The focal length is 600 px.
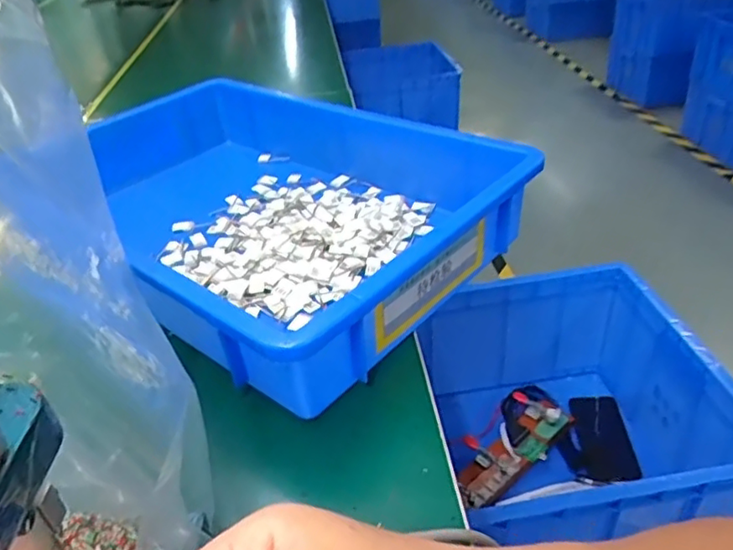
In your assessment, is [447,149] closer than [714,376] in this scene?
Yes

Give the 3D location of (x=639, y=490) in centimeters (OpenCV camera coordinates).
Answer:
(29.6, 23.3, 64.7)

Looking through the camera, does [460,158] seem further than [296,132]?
No

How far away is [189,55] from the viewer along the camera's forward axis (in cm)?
156.1

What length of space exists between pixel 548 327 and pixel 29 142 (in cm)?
83.0

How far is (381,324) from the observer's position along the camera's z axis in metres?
0.382

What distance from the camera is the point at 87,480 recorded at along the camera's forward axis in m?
0.327

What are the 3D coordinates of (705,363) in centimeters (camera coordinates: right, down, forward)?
(45.2, 11.8, 79.5)

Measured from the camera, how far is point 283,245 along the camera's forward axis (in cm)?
50.6

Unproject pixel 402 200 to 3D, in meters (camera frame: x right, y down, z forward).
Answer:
(0.034, -0.069, 0.556)

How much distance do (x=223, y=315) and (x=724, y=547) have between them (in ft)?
0.928

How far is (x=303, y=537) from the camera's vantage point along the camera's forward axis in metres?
0.209

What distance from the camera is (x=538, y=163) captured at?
458mm

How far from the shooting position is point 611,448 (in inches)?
40.46

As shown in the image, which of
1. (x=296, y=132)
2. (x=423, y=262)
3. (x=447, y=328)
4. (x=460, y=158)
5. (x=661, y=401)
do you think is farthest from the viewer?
(x=447, y=328)

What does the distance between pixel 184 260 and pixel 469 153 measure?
0.258 m

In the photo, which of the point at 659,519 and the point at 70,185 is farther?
the point at 659,519

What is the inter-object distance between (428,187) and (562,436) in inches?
23.36

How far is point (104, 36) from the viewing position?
63.48 inches

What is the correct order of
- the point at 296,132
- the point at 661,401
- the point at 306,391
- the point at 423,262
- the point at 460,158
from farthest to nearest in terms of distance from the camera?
the point at 661,401
the point at 296,132
the point at 460,158
the point at 423,262
the point at 306,391

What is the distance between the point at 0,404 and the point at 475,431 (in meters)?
0.866

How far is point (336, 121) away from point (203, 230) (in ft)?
0.536

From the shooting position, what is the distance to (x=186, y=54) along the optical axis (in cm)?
155.4
